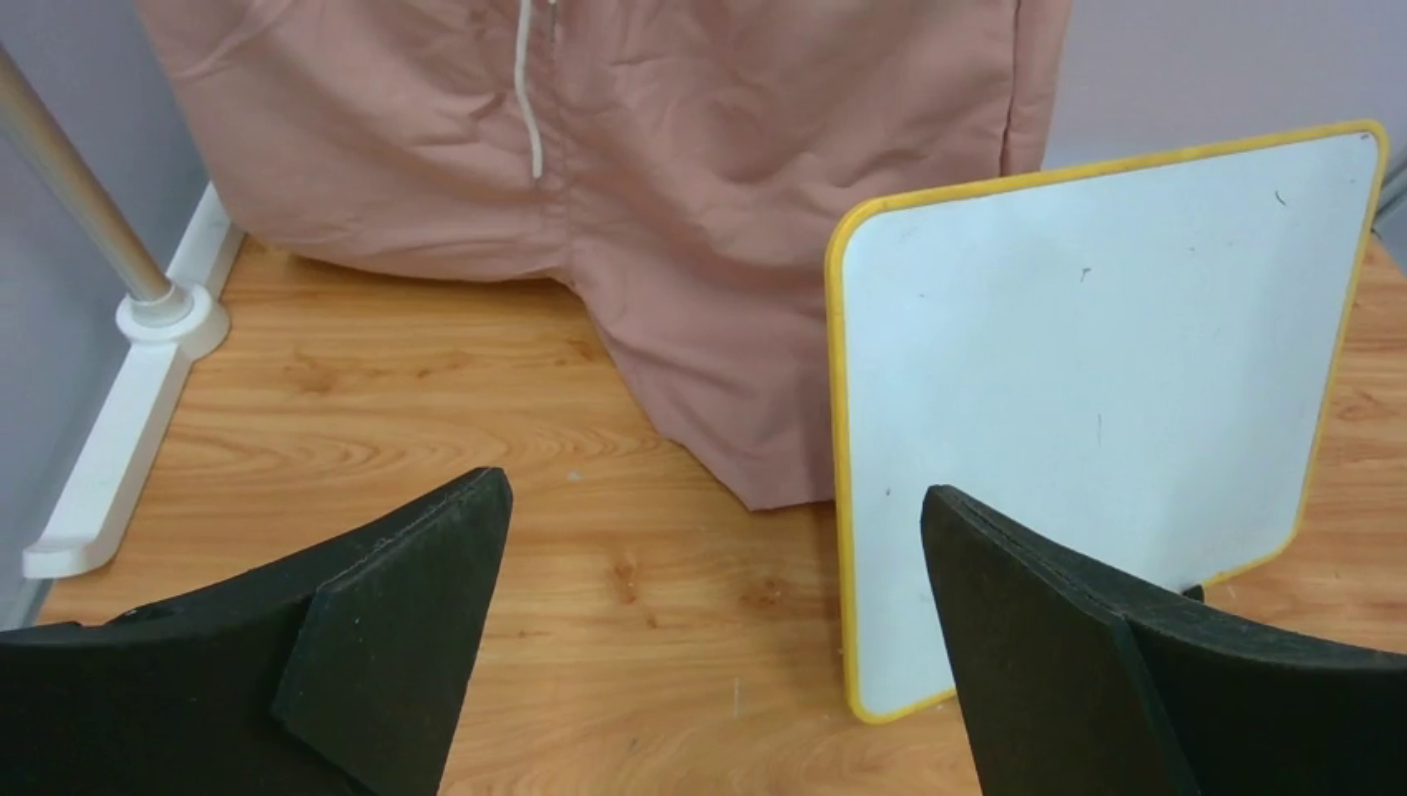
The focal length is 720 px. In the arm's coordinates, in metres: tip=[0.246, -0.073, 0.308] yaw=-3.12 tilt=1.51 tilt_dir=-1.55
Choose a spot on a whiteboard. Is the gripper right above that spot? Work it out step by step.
Whiteboard: at (1087, 314)
Spot straight below the gripper: (652, 759)
Gap right in the image ≈ 0.191 m
Gap up in the image ≈ 0.171 m
Image right, in the arm's axes = (cos(yaw), sin(yaw)) = (cos(-3.12), sin(-3.12)) = (-1.000, -0.022)
Image up, in the arm's axes = (-sin(yaw), cos(yaw)) = (0.022, -1.000)
Move = gap right × image right + gap up × image up = 0.191 × (-1.000, -0.022) + 0.171 × (0.022, -1.000) = (-0.187, -0.175) m
New position = tip + move = (0.246, -0.073) + (-0.187, -0.175) = (0.059, -0.248) m
Length of the move = √((-0.187)² + (-0.175)²) = 0.256 m
Lined up (within 0.02 m)? 0.256 ≥ 0.02, so no
